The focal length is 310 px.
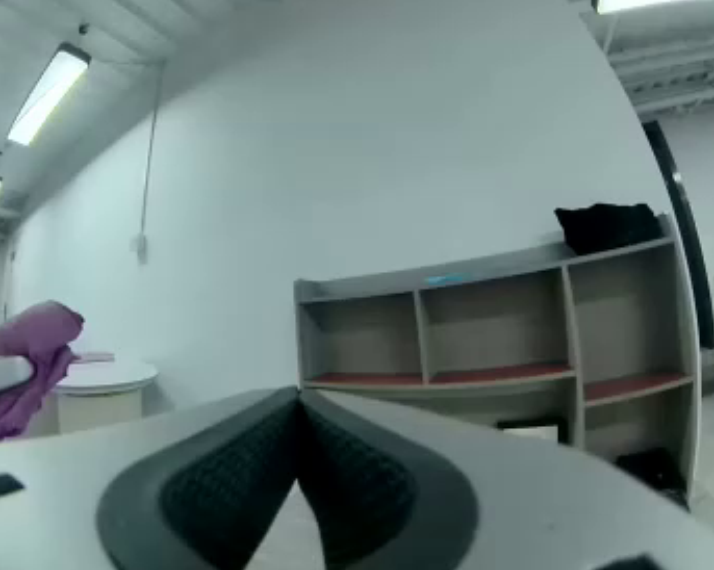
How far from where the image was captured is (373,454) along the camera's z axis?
0.254 feet

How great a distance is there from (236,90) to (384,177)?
33.46 inches

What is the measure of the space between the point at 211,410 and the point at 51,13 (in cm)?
224.1

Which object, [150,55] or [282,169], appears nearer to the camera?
[282,169]

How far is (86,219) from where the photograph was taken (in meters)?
1.602

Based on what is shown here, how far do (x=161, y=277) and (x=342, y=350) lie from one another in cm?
91.2

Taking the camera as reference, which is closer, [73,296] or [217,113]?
[217,113]

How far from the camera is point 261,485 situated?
88 millimetres

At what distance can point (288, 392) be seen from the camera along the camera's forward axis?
0.108 m

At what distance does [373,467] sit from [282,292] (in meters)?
0.952

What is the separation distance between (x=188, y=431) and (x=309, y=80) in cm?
122.9

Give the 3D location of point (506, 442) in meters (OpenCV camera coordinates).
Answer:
(0.039, 0.041, 0.078)

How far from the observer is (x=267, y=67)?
108.3cm

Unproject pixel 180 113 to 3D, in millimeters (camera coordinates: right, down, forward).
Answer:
(-897, -875, 1284)

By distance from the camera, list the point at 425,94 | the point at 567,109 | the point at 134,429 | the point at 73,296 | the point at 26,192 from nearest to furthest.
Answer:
1. the point at 134,429
2. the point at 567,109
3. the point at 425,94
4. the point at 73,296
5. the point at 26,192

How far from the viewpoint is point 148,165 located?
1348 millimetres

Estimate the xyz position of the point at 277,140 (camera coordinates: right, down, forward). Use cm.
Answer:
(-28.1, -52.9, 103.8)

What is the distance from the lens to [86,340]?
149.1 cm

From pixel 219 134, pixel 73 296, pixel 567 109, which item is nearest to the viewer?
pixel 567 109

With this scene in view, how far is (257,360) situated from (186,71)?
157.6 centimetres

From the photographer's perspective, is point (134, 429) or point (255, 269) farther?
point (255, 269)

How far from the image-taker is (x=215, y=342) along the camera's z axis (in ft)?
3.581

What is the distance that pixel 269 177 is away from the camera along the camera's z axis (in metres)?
1.042
